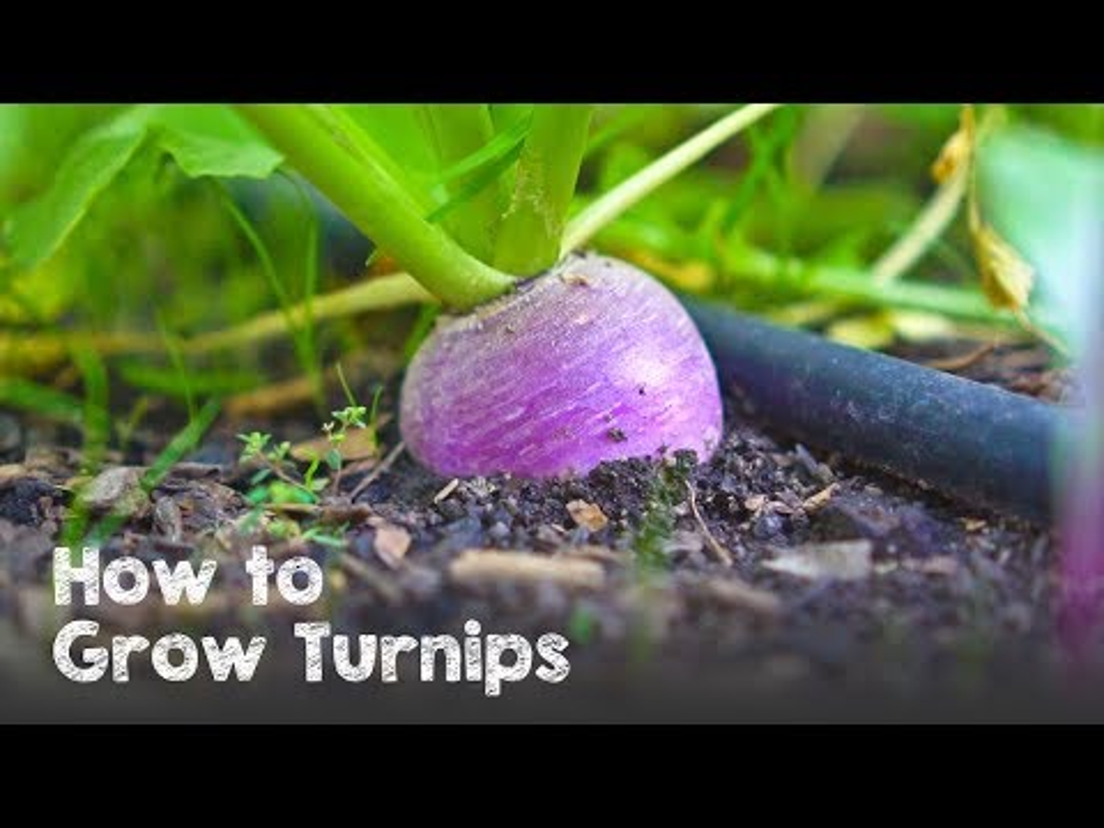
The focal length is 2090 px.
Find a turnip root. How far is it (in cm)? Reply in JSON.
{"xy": [562, 378], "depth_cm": 42.6}
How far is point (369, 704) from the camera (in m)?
0.376
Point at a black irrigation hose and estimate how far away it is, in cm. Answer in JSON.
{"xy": [891, 410], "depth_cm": 43.0}
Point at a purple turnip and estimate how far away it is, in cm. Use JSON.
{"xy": [518, 293], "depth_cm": 44.0}
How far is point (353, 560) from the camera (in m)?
0.390
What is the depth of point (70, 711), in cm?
37.4
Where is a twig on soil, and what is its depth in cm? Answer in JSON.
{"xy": [523, 569], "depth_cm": 38.0}
